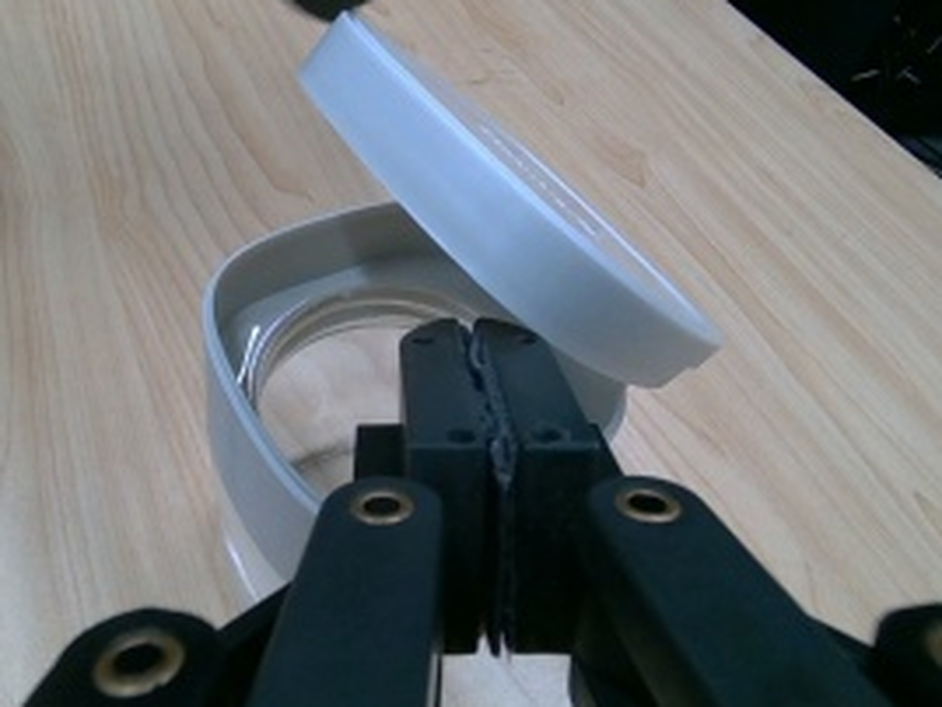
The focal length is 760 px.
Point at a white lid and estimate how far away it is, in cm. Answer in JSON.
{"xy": [544, 253], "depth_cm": 9.7}
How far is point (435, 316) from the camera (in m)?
0.19
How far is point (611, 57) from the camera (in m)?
0.44
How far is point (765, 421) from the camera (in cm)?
28.6
